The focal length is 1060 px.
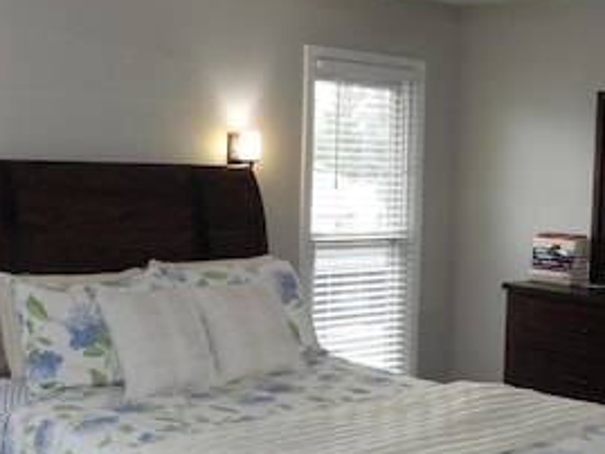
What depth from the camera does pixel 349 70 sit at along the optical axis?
18.9 feet

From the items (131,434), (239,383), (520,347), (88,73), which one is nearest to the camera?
(131,434)

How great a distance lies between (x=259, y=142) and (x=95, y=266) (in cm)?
121

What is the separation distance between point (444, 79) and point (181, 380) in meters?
3.19

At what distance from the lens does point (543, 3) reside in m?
5.98

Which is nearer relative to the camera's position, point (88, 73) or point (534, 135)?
point (88, 73)

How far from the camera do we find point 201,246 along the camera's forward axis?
4887mm

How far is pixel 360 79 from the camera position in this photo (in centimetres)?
581

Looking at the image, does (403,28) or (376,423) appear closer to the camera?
(376,423)

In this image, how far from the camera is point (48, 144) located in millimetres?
4557

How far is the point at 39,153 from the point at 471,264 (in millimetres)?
2885

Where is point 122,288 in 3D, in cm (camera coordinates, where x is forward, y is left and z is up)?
(396, 68, -23)

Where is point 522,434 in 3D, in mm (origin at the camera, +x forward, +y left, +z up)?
(3285, -670, -632)

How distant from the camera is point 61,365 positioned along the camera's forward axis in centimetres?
371

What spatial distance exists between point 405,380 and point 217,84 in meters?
1.83

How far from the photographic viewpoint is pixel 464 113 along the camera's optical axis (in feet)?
21.0

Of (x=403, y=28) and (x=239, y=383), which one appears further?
(x=403, y=28)

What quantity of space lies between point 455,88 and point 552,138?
71cm

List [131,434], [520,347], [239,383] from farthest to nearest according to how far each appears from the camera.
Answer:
[520,347], [239,383], [131,434]

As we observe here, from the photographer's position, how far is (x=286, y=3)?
543 centimetres

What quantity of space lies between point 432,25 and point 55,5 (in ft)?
8.19

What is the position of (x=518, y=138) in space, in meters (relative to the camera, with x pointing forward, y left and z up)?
(6.13, -1.24, 0.51)

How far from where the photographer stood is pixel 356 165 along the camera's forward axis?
5.86 metres
